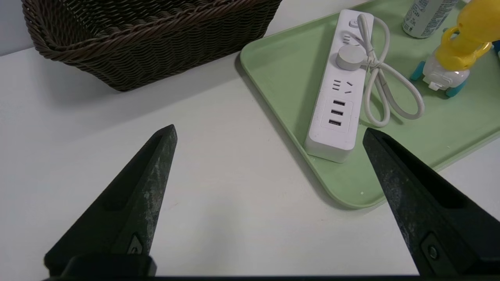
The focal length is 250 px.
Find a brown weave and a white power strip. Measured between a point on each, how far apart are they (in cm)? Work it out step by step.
Brown weave: at (134, 41), depth ≈ 25.1 cm
White power strip: at (330, 139), depth ≈ 25.6 cm
Offset in the image plane ≈ 22.1 cm
Depth offset = 25.6 - 25.1 = 0.5 cm
Distance = √(offset in the image plane² + depth offset²) = √(22.1² + 0.5²) = 22.1 cm
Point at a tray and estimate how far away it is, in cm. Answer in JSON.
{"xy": [283, 59], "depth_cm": 35.9}
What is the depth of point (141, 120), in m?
0.317
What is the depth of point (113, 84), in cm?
32.1
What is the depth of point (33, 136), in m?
0.309
